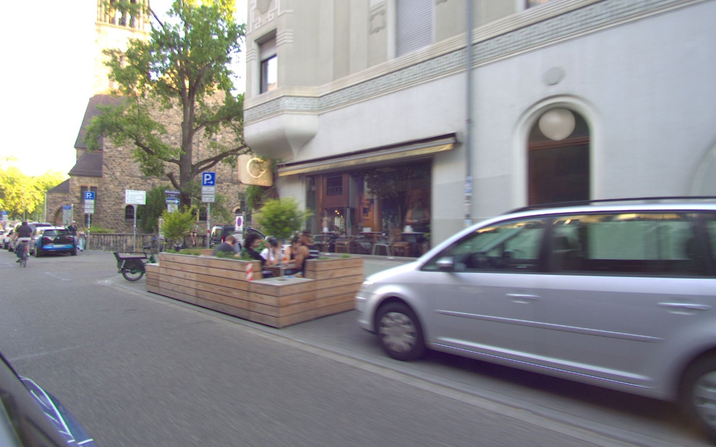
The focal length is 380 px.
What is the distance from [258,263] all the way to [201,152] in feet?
126

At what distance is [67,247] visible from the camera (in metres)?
19.9

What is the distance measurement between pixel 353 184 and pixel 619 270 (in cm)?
1364

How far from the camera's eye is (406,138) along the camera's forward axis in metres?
8.84

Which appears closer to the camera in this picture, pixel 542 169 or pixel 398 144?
pixel 542 169

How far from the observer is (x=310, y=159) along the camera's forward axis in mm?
10593

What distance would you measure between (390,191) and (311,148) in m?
6.80

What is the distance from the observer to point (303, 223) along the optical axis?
572cm

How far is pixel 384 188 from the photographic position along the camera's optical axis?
17.4 m

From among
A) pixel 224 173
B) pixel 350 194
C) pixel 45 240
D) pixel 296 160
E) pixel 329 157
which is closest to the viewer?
pixel 329 157

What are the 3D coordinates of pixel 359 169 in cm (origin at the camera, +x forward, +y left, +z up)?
(1035, -4, 145)

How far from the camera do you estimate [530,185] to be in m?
7.32

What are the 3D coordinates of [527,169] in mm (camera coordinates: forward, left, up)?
(7270, -3249, 1016)

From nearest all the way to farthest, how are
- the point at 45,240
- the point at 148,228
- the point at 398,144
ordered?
the point at 398,144
the point at 45,240
the point at 148,228

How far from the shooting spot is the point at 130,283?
32.9 ft

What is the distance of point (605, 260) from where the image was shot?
2.90 meters

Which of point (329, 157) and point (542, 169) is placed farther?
point (329, 157)

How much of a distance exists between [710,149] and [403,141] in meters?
5.14

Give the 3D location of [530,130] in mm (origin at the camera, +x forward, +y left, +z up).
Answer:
(7342, -3338, 1757)

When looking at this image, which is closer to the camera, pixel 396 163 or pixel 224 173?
pixel 396 163

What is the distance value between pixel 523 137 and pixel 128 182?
39880mm

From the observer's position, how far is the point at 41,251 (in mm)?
19091

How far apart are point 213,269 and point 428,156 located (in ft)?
16.7
